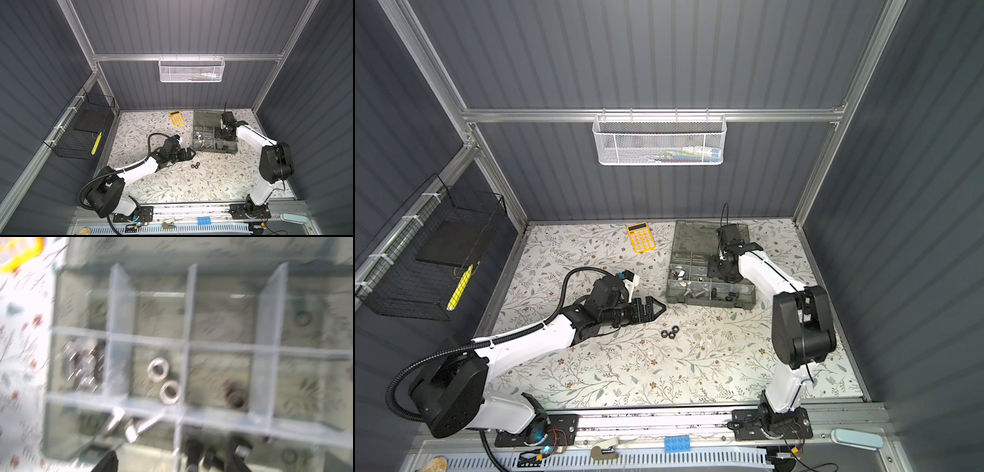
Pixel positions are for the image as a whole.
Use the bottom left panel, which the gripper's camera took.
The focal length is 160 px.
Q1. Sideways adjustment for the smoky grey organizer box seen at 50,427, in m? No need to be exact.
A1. For the smoky grey organizer box seen at 50,427: 0.13 meters to the left.

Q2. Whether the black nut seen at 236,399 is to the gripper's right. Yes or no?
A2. Yes

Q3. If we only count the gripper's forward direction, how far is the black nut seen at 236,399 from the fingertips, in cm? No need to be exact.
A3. I'd say 9 centimeters.

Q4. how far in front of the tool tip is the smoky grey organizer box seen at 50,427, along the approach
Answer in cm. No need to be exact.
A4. Roughly 7 centimeters.

